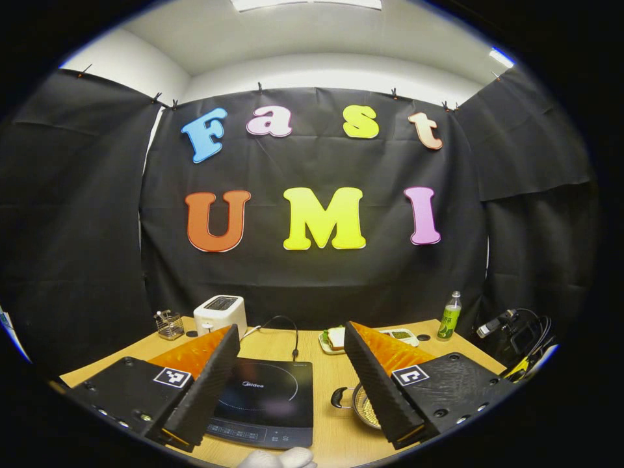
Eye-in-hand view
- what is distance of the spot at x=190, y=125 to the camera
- roughly 0.847 m
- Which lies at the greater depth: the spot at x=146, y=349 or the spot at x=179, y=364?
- the spot at x=146, y=349
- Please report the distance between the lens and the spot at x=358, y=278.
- roughly 0.877 m
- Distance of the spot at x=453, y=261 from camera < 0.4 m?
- no
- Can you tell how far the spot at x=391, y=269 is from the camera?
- roughly 0.875 m
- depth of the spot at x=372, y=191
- roughly 0.916 m
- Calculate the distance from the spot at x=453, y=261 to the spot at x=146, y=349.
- roughly 1.351 m
